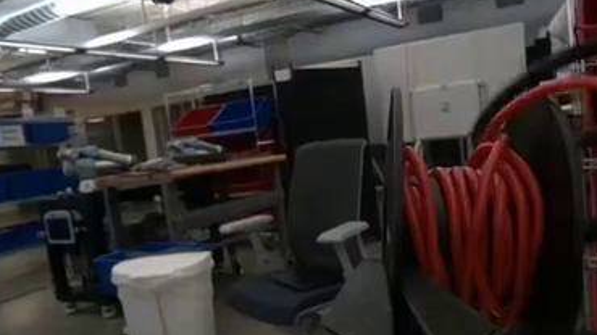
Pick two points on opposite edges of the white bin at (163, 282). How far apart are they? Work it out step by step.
Real size: about 38.0 cm
Edges: (128, 325), (213, 319)
Apparent size = sqrt((213 - 128)^2 + (325 - 319)^2) = 85 px
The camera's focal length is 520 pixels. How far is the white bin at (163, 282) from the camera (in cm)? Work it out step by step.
Distance = focal length * real size / apparent size = 520 * 38.0 / 85 = 232.5 cm
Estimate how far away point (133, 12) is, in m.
5.581
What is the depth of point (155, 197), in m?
3.754
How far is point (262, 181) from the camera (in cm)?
407.1
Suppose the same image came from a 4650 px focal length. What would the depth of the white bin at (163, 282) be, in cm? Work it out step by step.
Distance = focal length * real size / apparent size = 4650 * 38.0 / 85 = 2078.8 cm
